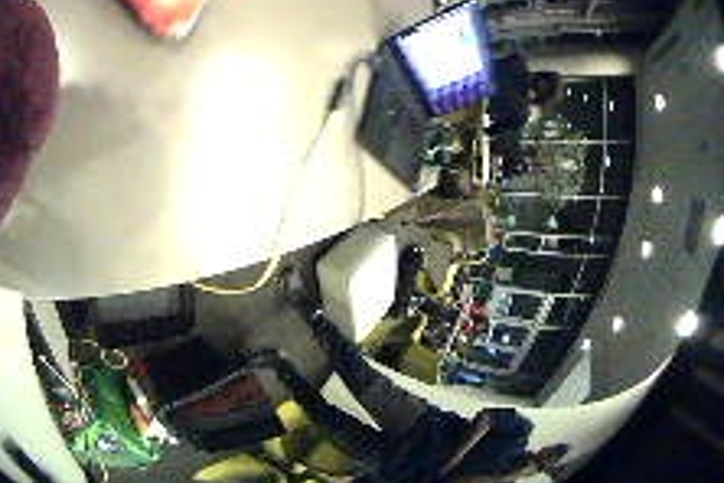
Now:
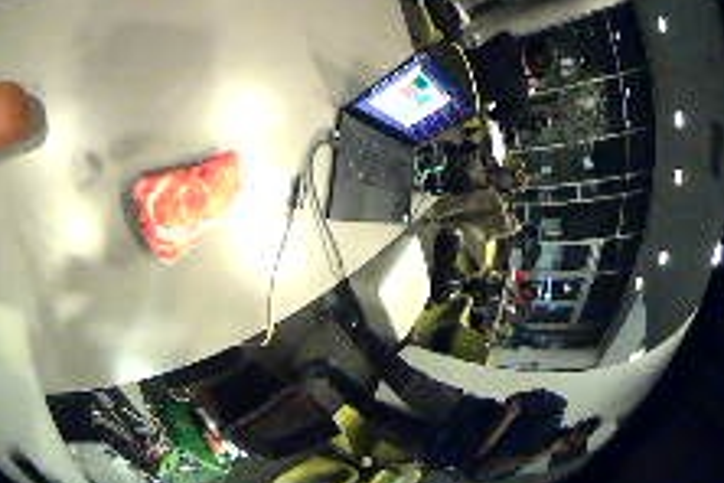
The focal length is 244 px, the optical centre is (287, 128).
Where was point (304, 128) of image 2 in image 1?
[350, 40]
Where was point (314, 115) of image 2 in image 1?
[358, 34]
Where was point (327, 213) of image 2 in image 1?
[359, 134]
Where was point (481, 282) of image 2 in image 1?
[436, 305]
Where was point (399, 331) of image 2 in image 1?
[358, 332]
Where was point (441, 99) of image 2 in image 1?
[475, 63]
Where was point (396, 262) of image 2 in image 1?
[370, 256]
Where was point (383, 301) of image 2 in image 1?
[350, 294]
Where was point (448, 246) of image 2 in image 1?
[412, 260]
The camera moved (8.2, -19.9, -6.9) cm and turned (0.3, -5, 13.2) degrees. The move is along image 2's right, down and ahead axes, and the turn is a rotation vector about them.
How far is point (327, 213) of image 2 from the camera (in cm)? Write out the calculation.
In image 1: (359, 134)
Lens distortion: small
With the camera's turn undone = (359, 134) rotated by (-0.3, 5, -13.2) degrees = (382, 116)
Parallax in y = 116 - 213 = -97 px
Pixels from centre = 116 - 128 = -12 px
Depth = (focal length * move down - pixels from centre * move ahead) / parallax = (244 * (-19.9) - (-12) * (-6.9)) / (-97) = (-4855.6 - 82.8) / (-97) = -4938.4 / (-97) = 50.9 cm
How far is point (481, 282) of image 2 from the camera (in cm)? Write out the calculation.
In image 1: (436, 305)
Lens distortion: too large to triangulate
Depth: about 209.8 cm
